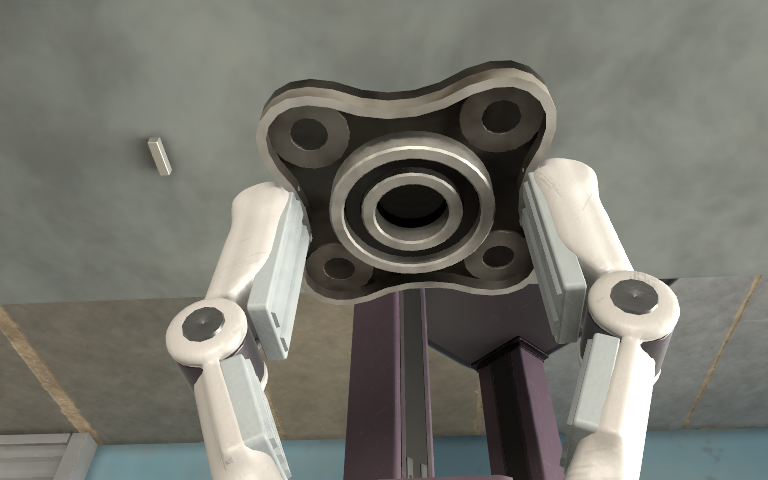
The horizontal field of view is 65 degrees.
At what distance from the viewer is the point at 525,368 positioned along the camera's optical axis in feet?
4.03

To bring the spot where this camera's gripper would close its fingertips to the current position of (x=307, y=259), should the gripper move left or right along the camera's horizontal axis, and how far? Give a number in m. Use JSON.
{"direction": "left", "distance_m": 0.023}

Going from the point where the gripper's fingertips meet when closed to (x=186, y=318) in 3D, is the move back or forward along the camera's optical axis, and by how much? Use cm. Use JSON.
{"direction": "back", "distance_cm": 2.4}

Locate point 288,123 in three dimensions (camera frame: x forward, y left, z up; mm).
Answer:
(113, 18, 22)

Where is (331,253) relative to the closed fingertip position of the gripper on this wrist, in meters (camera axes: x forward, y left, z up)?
(0.015, 0.017, -0.006)

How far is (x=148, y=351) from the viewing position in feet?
5.79

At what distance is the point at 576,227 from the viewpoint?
10.2 cm

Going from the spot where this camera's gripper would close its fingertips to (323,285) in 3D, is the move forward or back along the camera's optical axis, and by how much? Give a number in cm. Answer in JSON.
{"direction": "forward", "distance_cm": 2.2}

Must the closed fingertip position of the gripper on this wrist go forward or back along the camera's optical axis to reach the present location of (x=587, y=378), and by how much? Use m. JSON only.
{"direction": "back", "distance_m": 0.038}

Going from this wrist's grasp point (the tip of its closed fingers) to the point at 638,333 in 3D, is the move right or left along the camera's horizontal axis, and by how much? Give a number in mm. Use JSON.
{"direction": "right", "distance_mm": 31}

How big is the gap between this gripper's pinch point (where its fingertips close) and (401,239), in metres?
0.008

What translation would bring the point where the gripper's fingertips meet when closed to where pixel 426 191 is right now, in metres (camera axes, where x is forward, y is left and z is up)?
(0.007, -0.003, 0.008)

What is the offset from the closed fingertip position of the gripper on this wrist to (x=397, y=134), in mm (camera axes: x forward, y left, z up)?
(-6, 3, 17)

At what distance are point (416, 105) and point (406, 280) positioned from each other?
0.04 metres

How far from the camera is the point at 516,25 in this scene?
1.017 ft

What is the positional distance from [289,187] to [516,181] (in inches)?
1.79

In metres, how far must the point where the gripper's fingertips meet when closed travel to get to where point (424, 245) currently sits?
0.009

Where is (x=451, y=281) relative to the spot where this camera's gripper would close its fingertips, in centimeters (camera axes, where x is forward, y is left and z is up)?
(1.8, -1.0, -1.2)

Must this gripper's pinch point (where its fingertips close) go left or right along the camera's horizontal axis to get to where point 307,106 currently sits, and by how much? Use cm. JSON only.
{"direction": "left", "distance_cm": 2.0}

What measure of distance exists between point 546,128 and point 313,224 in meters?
0.05
